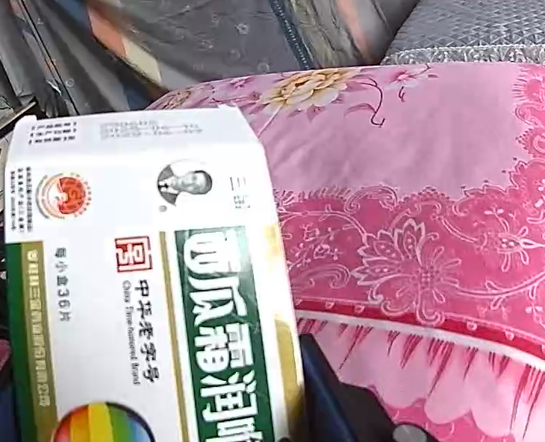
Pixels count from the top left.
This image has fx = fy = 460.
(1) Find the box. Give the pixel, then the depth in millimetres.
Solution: (157, 322), 96 millimetres
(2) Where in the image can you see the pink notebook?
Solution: no pink notebook in view
